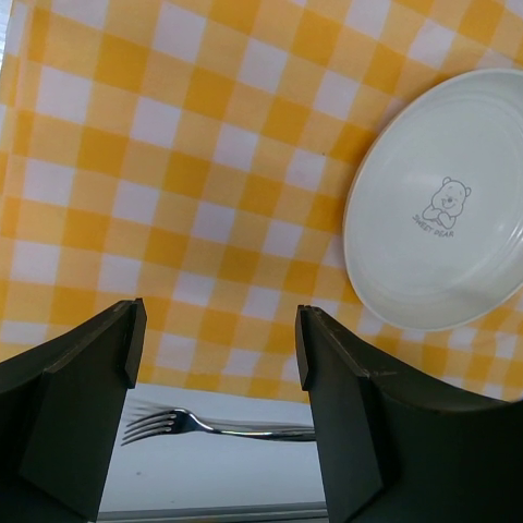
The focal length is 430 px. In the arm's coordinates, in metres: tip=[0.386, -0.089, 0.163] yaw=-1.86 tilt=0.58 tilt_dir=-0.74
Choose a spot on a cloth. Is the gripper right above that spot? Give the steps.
Cloth: pixel (180, 142)
Spot straight below the gripper: (165, 215)
Gap right in the image ≈ 0.010 m
Gap up in the image ≈ 0.046 m
Image right, in the arm's axes = (cos(yaw), sin(yaw)) = (cos(-1.86), sin(-1.86)) = (-0.285, -0.958)
Image up, in the arm's axes = (-sin(yaw), cos(yaw)) = (0.958, -0.285)
Move = gap right × image right + gap up × image up = 0.010 × (-0.285, -0.958) + 0.046 × (0.958, -0.285) = (0.041, -0.023) m
Goal = tip + move = (0.386, -0.089) + (0.041, -0.023) = (0.427, -0.112) m
Length of the move = √(0.041² + (-0.023)²) = 0.047 m
Lined up (within 0.02 m)? 0.047 ≥ 0.02, so no
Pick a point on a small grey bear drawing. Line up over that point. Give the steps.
Small grey bear drawing: pixel (446, 206)
Spot straight below the gripper: (165, 215)
Gap right in the image ≈ 0.215 m
Gap up in the image ≈ -0.004 m
Image right, in the arm's axes = (cos(yaw), sin(yaw)) = (cos(-1.86), sin(-1.86)) = (-0.285, -0.958)
Image up, in the arm's axes = (-sin(yaw), cos(yaw)) = (0.958, -0.285)
Move = gap right × image right + gap up × image up = 0.215 × (-0.285, -0.958) + (-0.004) × (0.958, -0.285) = (-0.065, -0.205) m
Goal = tip + move = (0.386, -0.089) + (-0.065, -0.205) = (0.321, -0.294) m
Length of the move = √((-0.065)² + (-0.205)²) = 0.215 m
Lined up before the move (within 0.02 m)? 0.215 ≥ 0.02, so no
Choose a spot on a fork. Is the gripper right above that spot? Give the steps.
Fork: pixel (177, 420)
Spot straight below the gripper: (165, 215)
Gap right in the image ≈ 0.002 m
Gap up in the image ≈ -0.176 m
Image right, in the arm's axes = (cos(yaw), sin(yaw)) = (cos(-1.86), sin(-1.86)) = (-0.285, -0.958)
Image up, in the arm's axes = (-sin(yaw), cos(yaw)) = (0.958, -0.285)
Move = gap right × image right + gap up × image up = 0.002 × (-0.285, -0.958) + (-0.176) × (0.958, -0.285) = (-0.169, 0.048) m
Goal = tip + move = (0.386, -0.089) + (-0.169, 0.048) = (0.217, -0.041) m
Length of the move = √((-0.169)² + 0.048²) = 0.176 m
Lined up (within 0.02 m)? 0.176 ≥ 0.02, so no
